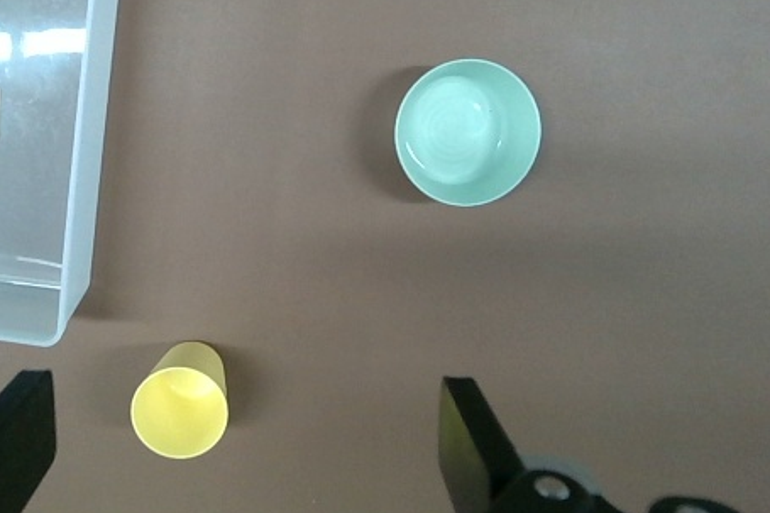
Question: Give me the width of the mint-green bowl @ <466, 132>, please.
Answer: 11.9 centimeters wide.

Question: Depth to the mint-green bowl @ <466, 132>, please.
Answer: It's roughly 57.4 centimeters from the lens.

